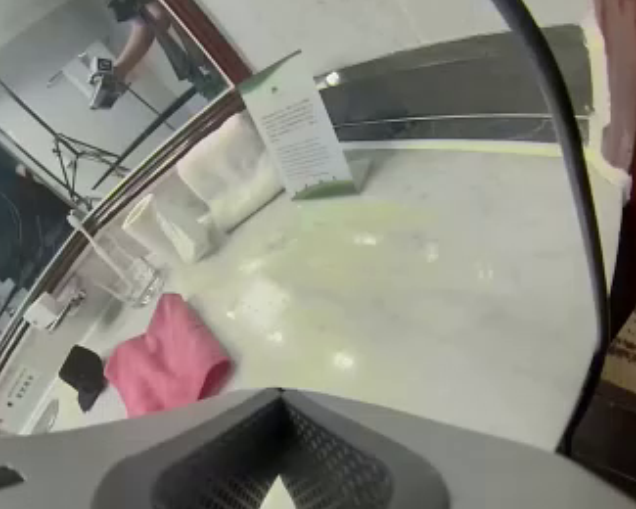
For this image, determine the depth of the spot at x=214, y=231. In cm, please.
41.6
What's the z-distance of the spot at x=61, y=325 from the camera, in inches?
16.9
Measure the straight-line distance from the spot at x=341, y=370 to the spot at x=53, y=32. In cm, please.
268.6
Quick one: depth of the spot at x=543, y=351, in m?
0.138
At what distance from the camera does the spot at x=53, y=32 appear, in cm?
126.5
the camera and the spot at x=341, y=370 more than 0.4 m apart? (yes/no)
no
